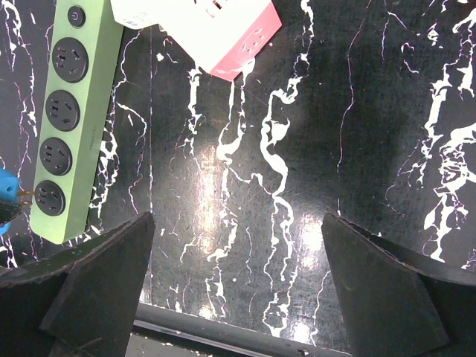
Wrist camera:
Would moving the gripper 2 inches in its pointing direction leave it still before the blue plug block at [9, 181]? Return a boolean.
true

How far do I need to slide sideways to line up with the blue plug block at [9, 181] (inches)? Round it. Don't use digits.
left: eight inches

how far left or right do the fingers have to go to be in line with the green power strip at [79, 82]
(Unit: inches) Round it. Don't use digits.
left: five inches

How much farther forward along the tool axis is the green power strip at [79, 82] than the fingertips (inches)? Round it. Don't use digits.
six inches

